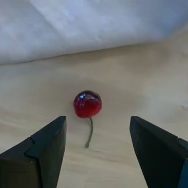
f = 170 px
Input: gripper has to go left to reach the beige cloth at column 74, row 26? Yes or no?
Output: yes
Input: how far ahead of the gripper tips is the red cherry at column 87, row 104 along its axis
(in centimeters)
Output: The red cherry at column 87, row 104: 2.7 cm.
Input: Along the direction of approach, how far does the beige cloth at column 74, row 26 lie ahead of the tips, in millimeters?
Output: That'd be 37 mm.
